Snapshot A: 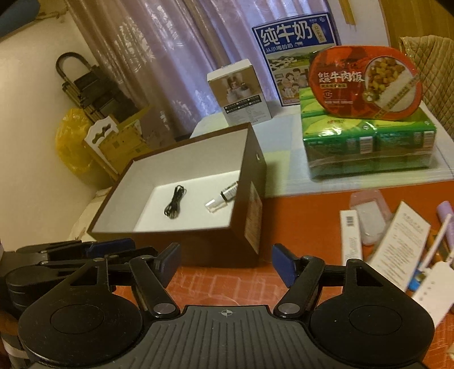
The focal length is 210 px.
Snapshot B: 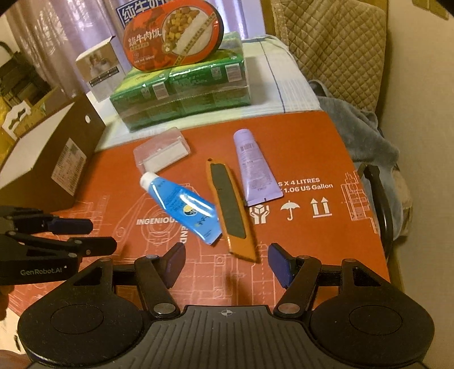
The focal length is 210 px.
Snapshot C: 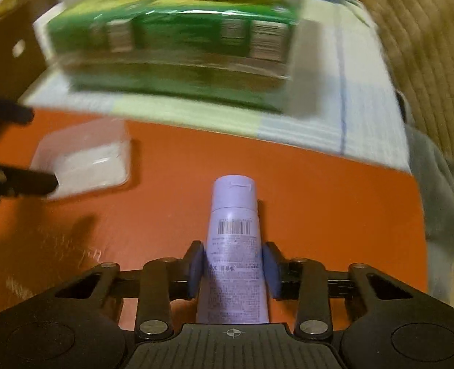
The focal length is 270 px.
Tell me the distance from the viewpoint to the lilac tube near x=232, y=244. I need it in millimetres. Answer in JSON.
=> {"answer_mm": 132}
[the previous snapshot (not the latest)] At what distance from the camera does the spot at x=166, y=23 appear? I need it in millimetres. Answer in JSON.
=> {"answer_mm": 270}
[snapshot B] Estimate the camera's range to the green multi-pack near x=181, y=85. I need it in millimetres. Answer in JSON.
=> {"answer_mm": 327}
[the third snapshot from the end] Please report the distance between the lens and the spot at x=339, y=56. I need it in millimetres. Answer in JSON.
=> {"answer_mm": 260}
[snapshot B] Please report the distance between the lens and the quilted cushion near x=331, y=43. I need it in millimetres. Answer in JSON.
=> {"answer_mm": 498}
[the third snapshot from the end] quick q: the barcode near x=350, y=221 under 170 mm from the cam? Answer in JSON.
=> {"answer": false}
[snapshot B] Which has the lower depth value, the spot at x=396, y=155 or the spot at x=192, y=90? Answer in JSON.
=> {"answer": "spot at x=192, y=90"}
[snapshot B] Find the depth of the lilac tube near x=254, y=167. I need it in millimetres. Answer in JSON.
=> {"answer_mm": 264}
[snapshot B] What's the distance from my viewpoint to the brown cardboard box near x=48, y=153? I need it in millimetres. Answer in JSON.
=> {"answer_mm": 271}
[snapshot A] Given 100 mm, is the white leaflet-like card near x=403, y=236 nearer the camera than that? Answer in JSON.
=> {"answer": false}
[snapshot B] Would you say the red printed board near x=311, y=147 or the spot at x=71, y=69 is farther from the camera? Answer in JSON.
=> {"answer": "spot at x=71, y=69"}
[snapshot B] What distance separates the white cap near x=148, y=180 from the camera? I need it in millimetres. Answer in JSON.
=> {"answer_mm": 277}
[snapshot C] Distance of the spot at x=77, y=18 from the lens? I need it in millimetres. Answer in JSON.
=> {"answer_mm": 205}
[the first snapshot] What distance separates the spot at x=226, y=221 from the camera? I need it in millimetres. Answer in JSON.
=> {"answer_mm": 413}
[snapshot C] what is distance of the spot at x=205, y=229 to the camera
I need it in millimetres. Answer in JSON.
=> {"answer_mm": 181}
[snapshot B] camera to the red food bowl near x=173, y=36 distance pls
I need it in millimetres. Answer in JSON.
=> {"answer_mm": 287}
